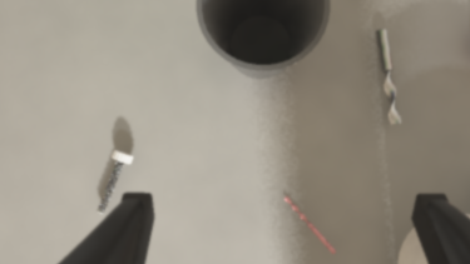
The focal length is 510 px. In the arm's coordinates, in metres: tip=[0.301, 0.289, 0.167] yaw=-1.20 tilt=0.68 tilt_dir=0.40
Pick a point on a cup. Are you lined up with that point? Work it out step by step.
Cup: pixel (262, 8)
Spot straight below the gripper: (264, 169)
Offset right in the picture ≈ -0.003 m
Offset up in the picture ≈ 0.114 m
Picture right, in the arm's axes = (cos(yaw), sin(yaw)) = (cos(-1.20), sin(-1.20)) = (0.362, -0.932)
Picture up, in the arm's axes = (-sin(yaw), cos(yaw)) = (0.932, 0.362)
Move = offset right · picture right + offset up · picture up = -0.003 · (0.362, -0.932) + 0.114 · (0.932, 0.362) = (0.105, 0.044) m
New position = tip + move = (0.301, 0.289) + (0.105, 0.044) = (0.406, 0.333) m
Distance to move = √(0.105² + 0.044²) = 0.114 m
Lined up (within 0.02 m)? 0.114 ≥ 0.02, so no
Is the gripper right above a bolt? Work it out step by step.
Bolt: pixel (113, 178)
Spot straight below the gripper: (264, 169)
Offset right in the picture ≈ -0.107 m
Offset up in the picture ≈ -0.007 m
Picture right, in the arm's axes = (cos(yaw), sin(yaw)) = (cos(-1.20), sin(-1.20)) = (0.362, -0.932)
Picture up, in the arm's axes = (-sin(yaw), cos(yaw)) = (0.932, 0.362)
Move = offset right · picture right + offset up · picture up = -0.107 · (0.362, -0.932) + (-0.007) · (0.932, 0.362) = (-0.045, 0.097) m
New position = tip + move = (0.301, 0.289) + (-0.045, 0.097) = (0.256, 0.386) m
Distance to move = √((-0.045)² + 0.097²) = 0.107 m
Lined up (within 0.02 m)? 0.107 ≥ 0.02, so no
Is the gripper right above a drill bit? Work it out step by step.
Drill bit: pixel (311, 227)
Spot straight below the gripper: (264, 169)
Offset right in the picture ≈ 0.032 m
Offset up in the picture ≈ -0.039 m
Picture right, in the arm's axes = (cos(yaw), sin(yaw)) = (cos(-1.20), sin(-1.20)) = (0.362, -0.932)
Picture up, in the arm's axes = (-sin(yaw), cos(yaw)) = (0.932, 0.362)
Move = offset right · picture right + offset up · picture up = 0.032 · (0.362, -0.932) + (-0.039) · (0.932, 0.362) = (-0.025, -0.044) m
New position = tip + move = (0.301, 0.289) + (-0.025, -0.044) = (0.276, 0.245) m
Distance to move = √((-0.025)² + (-0.044)²) = 0.051 m
Lined up (within 0.02 m)? 0.051 ≥ 0.02, so no
